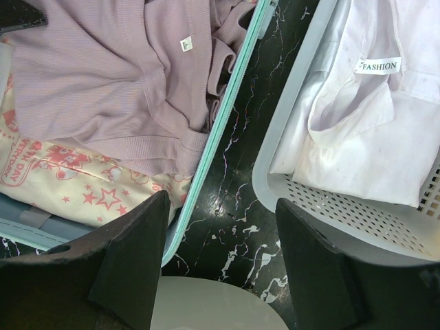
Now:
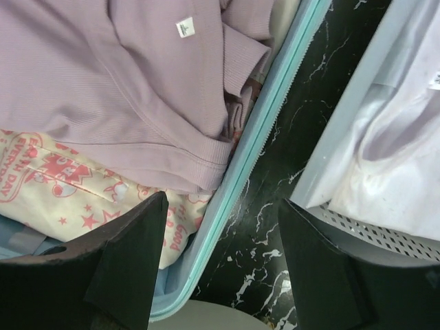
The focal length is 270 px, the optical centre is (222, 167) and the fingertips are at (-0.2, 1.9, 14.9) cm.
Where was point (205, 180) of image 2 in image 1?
[186, 165]
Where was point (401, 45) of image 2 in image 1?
[329, 40]
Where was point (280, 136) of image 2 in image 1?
[250, 124]
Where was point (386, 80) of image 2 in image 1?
[322, 67]
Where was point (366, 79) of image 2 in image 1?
[303, 65]
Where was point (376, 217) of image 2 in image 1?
[332, 184]
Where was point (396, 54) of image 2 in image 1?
[326, 48]
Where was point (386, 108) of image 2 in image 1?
[323, 87]
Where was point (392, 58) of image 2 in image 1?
[324, 51]
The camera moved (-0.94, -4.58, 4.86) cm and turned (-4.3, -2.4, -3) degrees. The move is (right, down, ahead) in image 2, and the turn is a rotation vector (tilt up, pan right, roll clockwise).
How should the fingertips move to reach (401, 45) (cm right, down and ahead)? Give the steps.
Same point in image 1: (329, 40)
Lens distortion: small
With the camera's turn undone = (329, 40) rotated by (4.3, 2.4, 3) degrees = (354, 18)
Parallax in x = 354 - 401 = -47 px
Pixels from centre = 354 - 222 = 132 px
Depth = (focal length × move right - pixels from centre × move ahead) / parallax = (270 × (-0.94) - 132 × 4.86) / (-47) = (-253.8 - 641.52) / (-47) = -895.32 / (-47) = 19.0 cm
Right of the camera ≈ 12.7 cm
Down from the camera ≈ -8.8 cm
From the fingertips = (right, down, depth) - fingertips = (12.7, -8.8, 19.0) - (-0.2, 1.9, 14.9) = (12.9, -10.7, 4.1) cm
If I closed now, would that point be between the fingertips? no
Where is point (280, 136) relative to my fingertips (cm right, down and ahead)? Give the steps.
Same point in image 1: (250, 124)
Lens distortion: small
With the camera's turn undone = (250, 124) rotated by (4.3, 2.4, 3) degrees = (265, 105)
Parallax in y = 105 - 136 = -31 px
Pixels from centre = 105 - 167 = -62 px
Depth = (focal length × move down - pixels from centre × move ahead) / parallax = (270 × (-4.58) - (-62) × 4.86) / (-31) = (-1236.6 - (-301.32)) / (-31) = -935.28 / (-31) = 30.2 cm
Right of the camera = (x - centre x) × depth / focal length = (280 - 222) × 30.2 / 270 = 6.5 cm
Down from the camera = (y - centre y) × depth / focal length = (136 - 167) × 30.2 / 270 = -3.5 cm
From the fingertips = (right, down, depth) - fingertips = (6.5, -3.5, 30.2) - (-0.2, 1.9, 14.9) = (6.7, -5.4, 15.3) cm
If I closed now, would that point be between the fingertips? no
